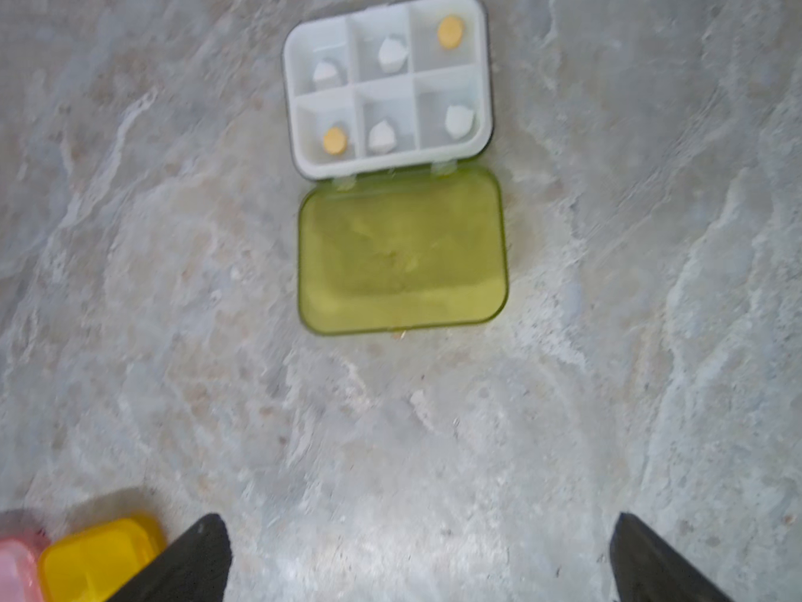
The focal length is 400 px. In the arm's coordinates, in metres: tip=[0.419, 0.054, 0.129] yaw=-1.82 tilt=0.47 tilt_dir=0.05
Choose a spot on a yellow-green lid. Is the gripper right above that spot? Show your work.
Yellow-green lid: at (404, 234)
Where the gripper would land: (447, 404)
Offset right in the picture: about -0.023 m
Offset up in the picture: about 0.081 m
Picture right, in the arm's axes = (cos(yaw), sin(yaw)) = (cos(-1.82), sin(-1.82)) = (-0.247, -0.969)
Picture up, in the arm's axes = (-sin(yaw), cos(yaw)) = (0.969, -0.247)
Move = offset right * picture right + offset up * picture up = -0.023 * (-0.247, -0.969) + 0.081 * (0.969, -0.247) = (0.084, 0.002) m
New position = tip + move = (0.419, 0.054) + (0.084, 0.002) = (0.503, 0.056) m
Length of the move = sqrt(0.084^2 + 0.002^2) = 0.084 m
Lined up (within 0.02 m)? 0.084 >= 0.02, so no
